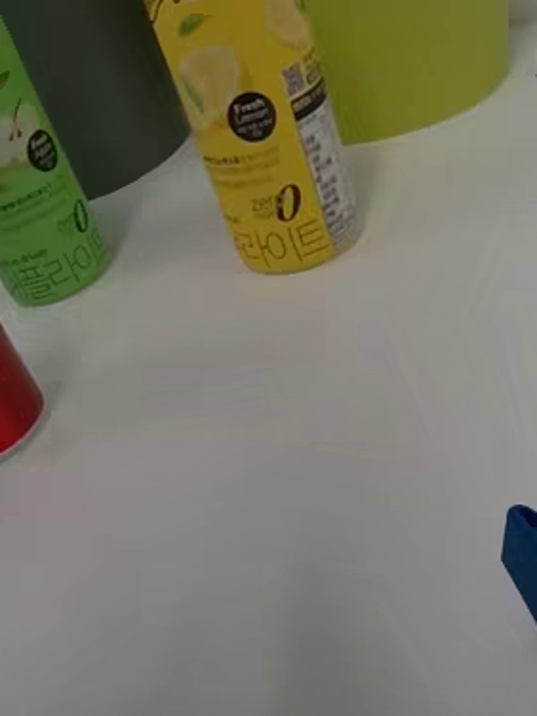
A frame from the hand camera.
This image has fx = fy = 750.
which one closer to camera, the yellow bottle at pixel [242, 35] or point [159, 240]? yellow bottle at pixel [242, 35]
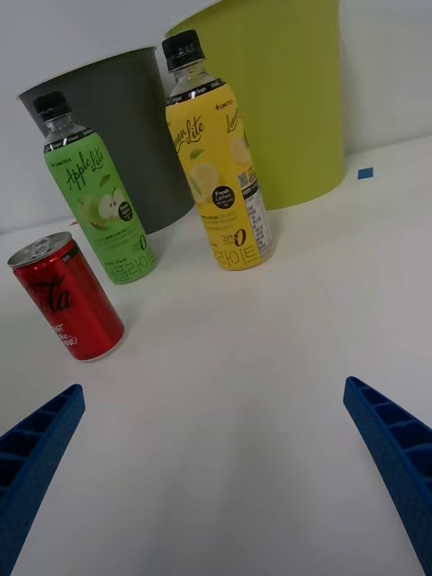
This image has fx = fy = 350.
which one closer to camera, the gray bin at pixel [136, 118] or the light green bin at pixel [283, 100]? light green bin
